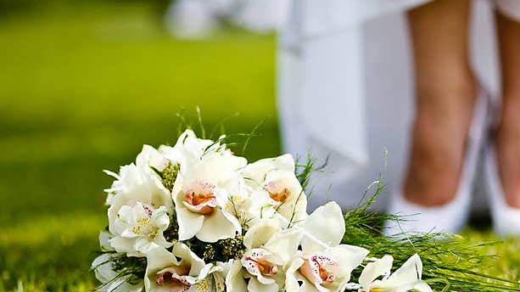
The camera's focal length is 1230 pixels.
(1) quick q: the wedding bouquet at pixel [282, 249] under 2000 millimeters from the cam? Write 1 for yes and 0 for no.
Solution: 1
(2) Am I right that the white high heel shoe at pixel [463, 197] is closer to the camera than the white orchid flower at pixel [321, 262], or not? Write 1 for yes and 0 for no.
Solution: 0
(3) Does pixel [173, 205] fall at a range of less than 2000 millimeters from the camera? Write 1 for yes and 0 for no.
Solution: 1
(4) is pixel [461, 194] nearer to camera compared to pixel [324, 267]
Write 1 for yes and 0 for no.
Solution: 0
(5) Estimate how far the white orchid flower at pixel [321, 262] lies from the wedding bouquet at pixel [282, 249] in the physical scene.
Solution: 33 millimeters
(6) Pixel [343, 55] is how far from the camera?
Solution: 1301 millimeters
